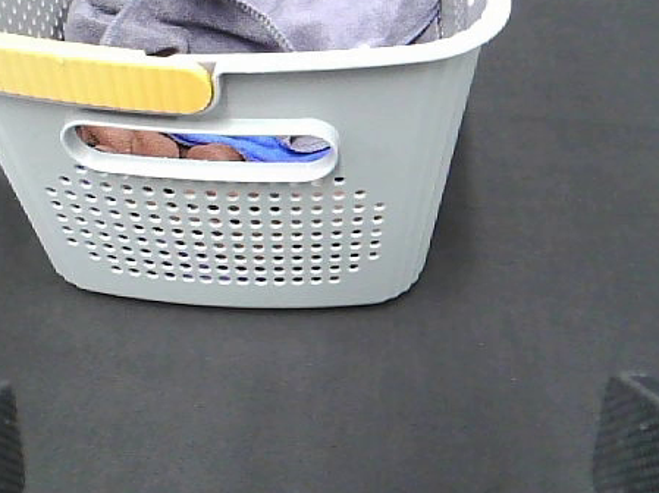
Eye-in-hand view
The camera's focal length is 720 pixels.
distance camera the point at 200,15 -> 45.5 cm
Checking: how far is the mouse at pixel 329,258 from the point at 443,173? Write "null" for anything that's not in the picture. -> null
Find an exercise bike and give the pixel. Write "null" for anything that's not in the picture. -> null
